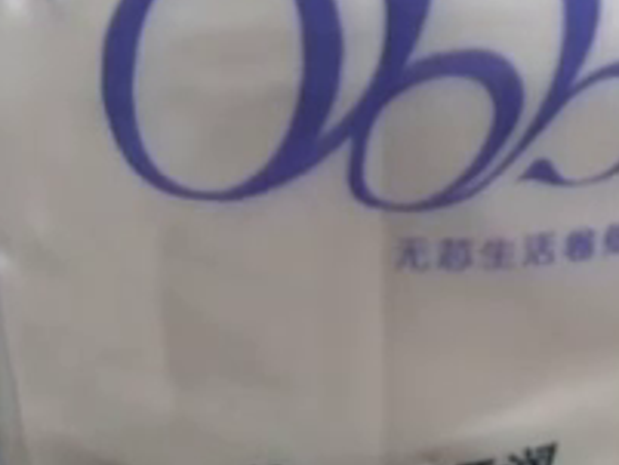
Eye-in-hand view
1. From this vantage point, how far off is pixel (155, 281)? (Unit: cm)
6.6
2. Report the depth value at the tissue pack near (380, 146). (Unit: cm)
6.0
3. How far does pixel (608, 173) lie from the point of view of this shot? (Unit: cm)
6.2
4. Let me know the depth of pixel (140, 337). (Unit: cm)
6.8
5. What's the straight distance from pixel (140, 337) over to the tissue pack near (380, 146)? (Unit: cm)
2.1
